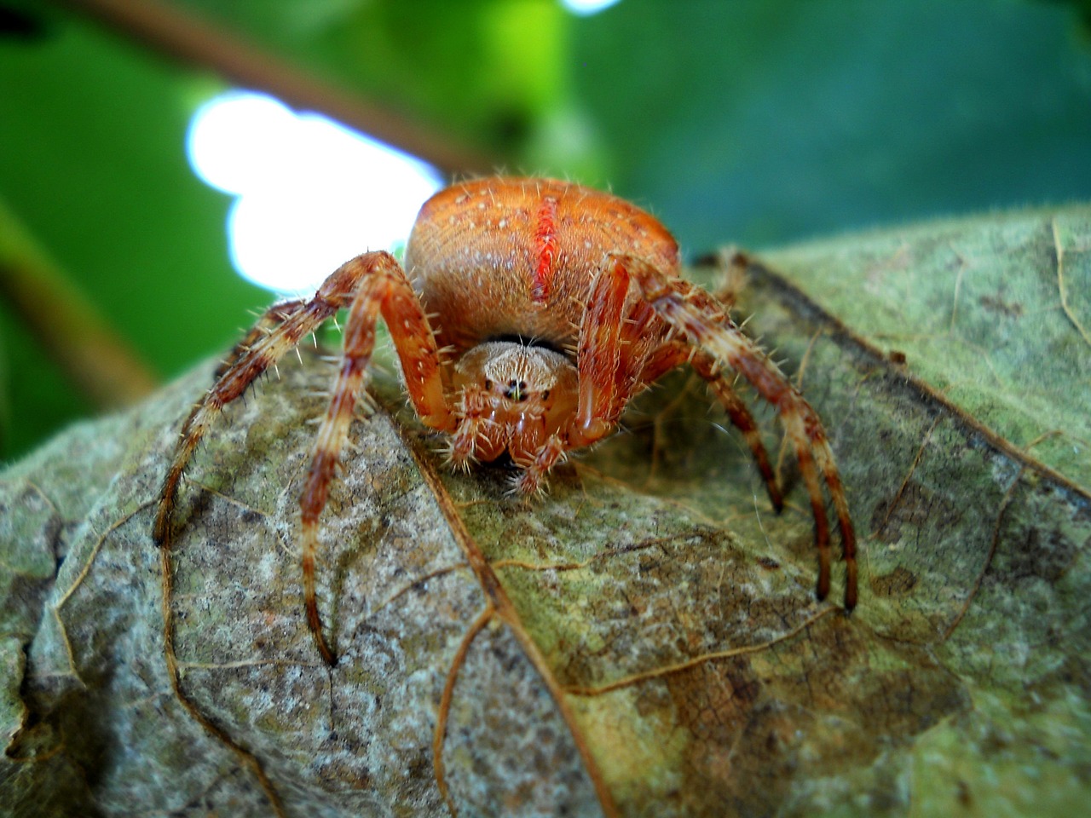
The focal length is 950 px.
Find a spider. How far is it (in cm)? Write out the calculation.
Pixel: (524, 347)
Edges: (240, 342), (775, 363)
Size in the image = √((775 - 240)² + (363 - 342)²) = 535 px
Real size ≈ 1.8 cm
Depth = focal length × real size / size in the image = 950 × 1.8 / 535 = 3.2 cm
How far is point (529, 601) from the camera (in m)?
0.026
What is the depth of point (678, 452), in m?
0.035
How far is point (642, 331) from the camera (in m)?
0.032
